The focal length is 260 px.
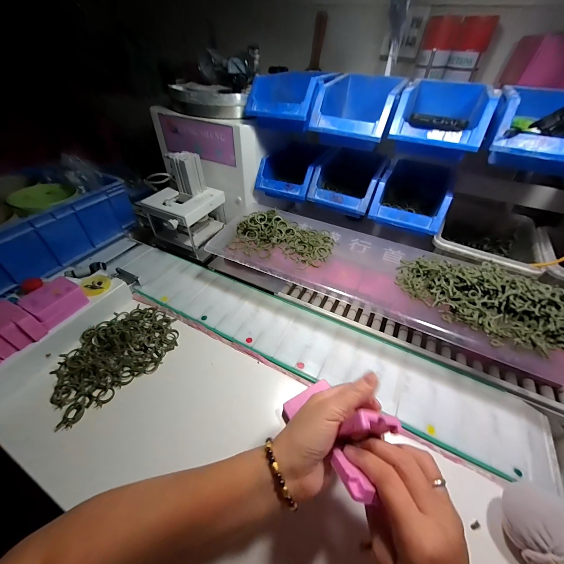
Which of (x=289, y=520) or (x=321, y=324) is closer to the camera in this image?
(x=289, y=520)

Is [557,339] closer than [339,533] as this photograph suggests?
No

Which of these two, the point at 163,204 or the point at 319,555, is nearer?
the point at 319,555

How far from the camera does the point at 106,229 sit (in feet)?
1.965

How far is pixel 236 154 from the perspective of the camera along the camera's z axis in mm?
524

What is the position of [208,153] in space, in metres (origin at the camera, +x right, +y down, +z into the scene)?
(-0.159, -0.279, 0.558)

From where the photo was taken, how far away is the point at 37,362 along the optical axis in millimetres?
376

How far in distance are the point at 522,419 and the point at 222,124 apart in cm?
67.7

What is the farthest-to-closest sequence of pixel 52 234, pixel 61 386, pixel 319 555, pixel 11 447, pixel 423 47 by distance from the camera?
1. pixel 423 47
2. pixel 52 234
3. pixel 61 386
4. pixel 11 447
5. pixel 319 555

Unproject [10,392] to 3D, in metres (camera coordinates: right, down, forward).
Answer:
(-0.372, 0.151, 0.353)

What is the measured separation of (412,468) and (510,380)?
0.309m

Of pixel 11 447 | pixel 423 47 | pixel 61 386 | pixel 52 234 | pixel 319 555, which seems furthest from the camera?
pixel 423 47

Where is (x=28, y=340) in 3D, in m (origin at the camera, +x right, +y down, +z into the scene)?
(-0.361, 0.083, 0.366)

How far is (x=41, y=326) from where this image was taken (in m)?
0.375

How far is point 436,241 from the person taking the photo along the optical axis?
451 mm

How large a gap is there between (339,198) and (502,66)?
1.614 ft

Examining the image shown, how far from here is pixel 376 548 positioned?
20.2 cm

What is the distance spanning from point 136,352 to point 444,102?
26.52 inches

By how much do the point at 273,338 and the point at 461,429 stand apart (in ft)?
0.934

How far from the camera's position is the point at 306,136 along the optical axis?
64.2cm

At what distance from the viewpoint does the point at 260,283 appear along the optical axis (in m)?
0.532

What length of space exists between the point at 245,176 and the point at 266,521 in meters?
0.560

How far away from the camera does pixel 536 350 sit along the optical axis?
1.031ft
